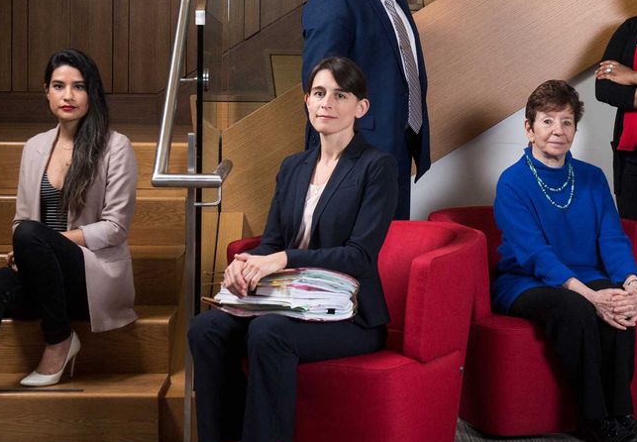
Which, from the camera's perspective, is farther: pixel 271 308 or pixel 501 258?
pixel 501 258

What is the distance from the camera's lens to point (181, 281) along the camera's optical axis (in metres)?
3.87

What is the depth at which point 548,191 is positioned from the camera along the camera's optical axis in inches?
137

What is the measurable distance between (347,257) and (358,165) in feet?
0.92

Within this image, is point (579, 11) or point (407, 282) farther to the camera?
point (579, 11)

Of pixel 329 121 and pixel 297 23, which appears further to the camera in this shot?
pixel 297 23

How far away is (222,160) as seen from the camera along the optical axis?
3737mm

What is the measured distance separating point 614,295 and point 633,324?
0.11 m

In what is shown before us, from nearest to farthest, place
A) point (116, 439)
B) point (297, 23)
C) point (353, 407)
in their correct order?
point (353, 407) < point (116, 439) < point (297, 23)

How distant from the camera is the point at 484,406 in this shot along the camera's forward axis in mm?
3384

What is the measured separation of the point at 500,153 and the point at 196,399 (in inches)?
67.0

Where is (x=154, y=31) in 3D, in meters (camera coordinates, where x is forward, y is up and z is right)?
(6.13, 1.11, -0.96)

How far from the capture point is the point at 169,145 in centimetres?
298

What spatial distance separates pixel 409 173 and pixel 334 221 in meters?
0.82

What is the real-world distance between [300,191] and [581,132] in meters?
1.51

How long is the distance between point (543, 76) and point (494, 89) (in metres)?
0.19

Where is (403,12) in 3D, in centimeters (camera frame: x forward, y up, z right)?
(360, 73, 30)

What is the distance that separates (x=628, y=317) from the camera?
3.25 m

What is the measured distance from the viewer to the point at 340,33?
11.1 feet

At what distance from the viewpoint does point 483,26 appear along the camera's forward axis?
3.92 m

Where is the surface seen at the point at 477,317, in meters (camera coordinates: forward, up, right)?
(3.41, -0.31, 0.52)

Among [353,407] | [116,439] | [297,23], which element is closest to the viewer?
[353,407]

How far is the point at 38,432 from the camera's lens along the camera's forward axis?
10.8ft
